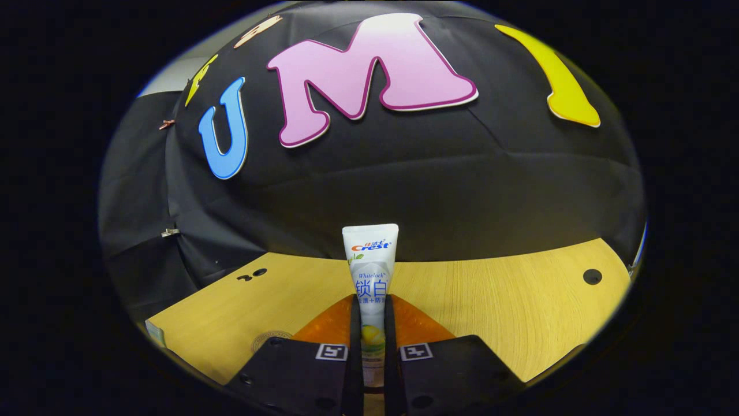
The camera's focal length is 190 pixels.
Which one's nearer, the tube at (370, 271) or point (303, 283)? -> the tube at (370, 271)
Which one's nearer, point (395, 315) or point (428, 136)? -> point (395, 315)
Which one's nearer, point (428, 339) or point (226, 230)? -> point (428, 339)
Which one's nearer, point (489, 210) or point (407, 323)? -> point (407, 323)
